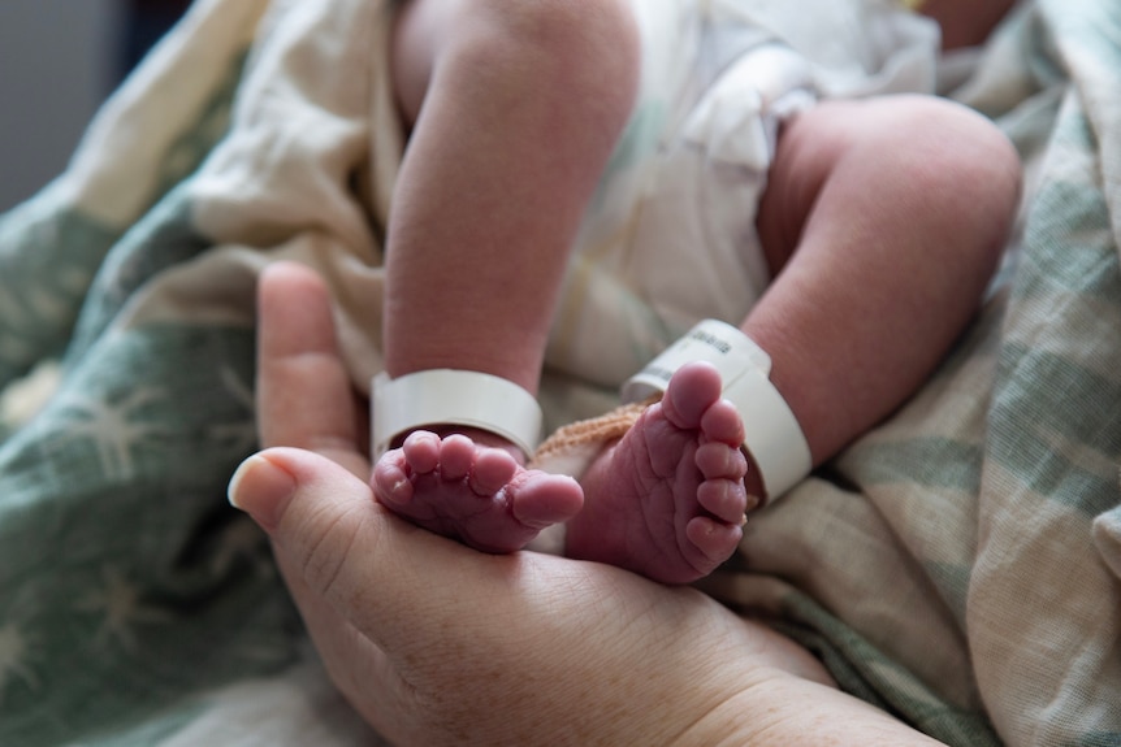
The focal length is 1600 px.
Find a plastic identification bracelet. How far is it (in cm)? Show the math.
Pixel: (743, 392)
Edge pixels: (679, 339), (809, 469)
Apparent size = √((809 - 679)² + (469 - 339)²) = 184 px
Physical size ≈ 4.4 cm
Distance = focal length · physical size / apparent size = 1600 · 4.4 / 184 = 38.3 cm
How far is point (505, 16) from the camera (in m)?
0.393
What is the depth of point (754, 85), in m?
0.436
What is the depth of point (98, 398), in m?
0.439
